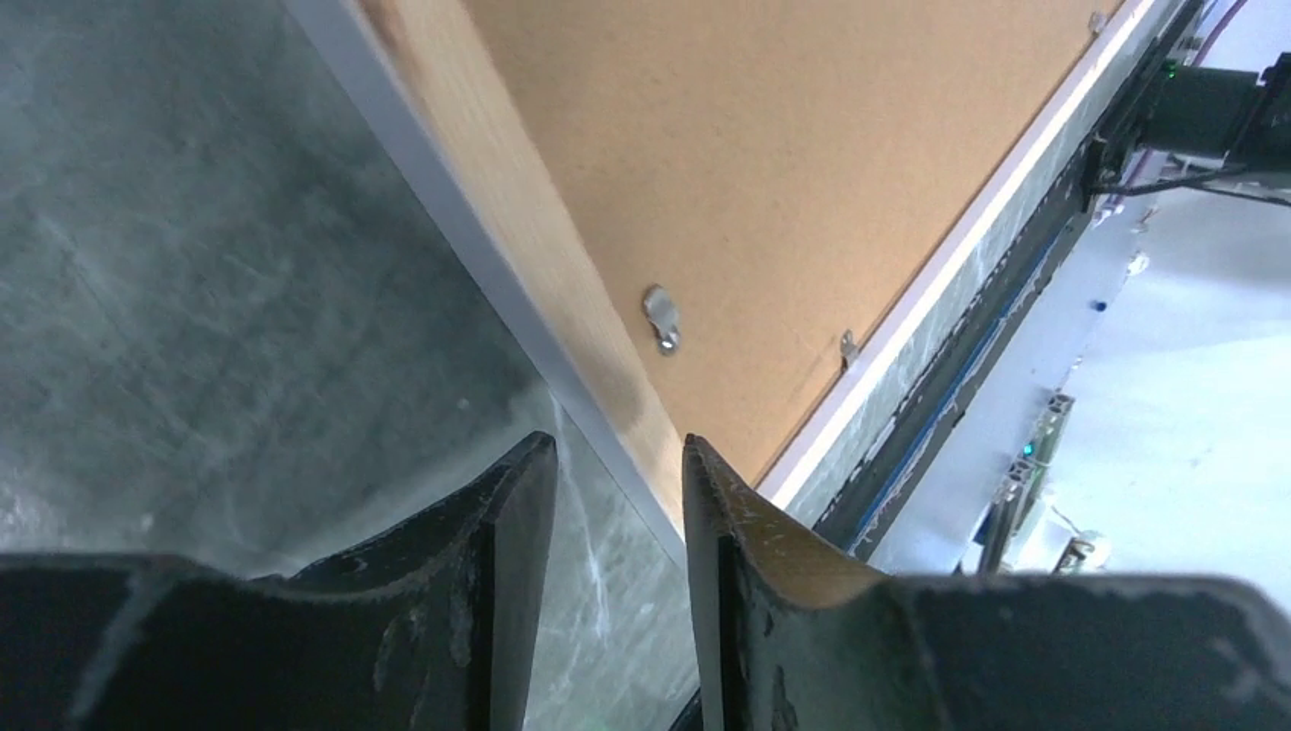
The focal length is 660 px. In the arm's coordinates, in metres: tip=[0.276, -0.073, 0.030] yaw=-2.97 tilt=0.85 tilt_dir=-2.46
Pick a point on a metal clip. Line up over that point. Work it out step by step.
Metal clip: pixel (661, 311)
Going straight down, the gripper lands at: (577, 422)
Gap right in the image ≈ 0.027 m
Gap up in the image ≈ 0.021 m
Image right, in the arm's axes = (cos(yaw), sin(yaw)) = (cos(-2.97), sin(-2.97)) = (-0.985, -0.171)
Image up, in the arm's axes = (-sin(yaw), cos(yaw)) = (0.171, -0.985)
Move = gap right × image right + gap up × image up = 0.027 × (-0.985, -0.171) + 0.021 × (0.171, -0.985) = (-0.023, -0.025) m
Target = tip + move = (0.276, -0.073) + (-0.023, -0.025) = (0.253, -0.098) m
Distance to move = √((-0.023)² + (-0.025)²) = 0.034 m
Already lined up (within 0.02 m)? 0.034 ≥ 0.02, so no
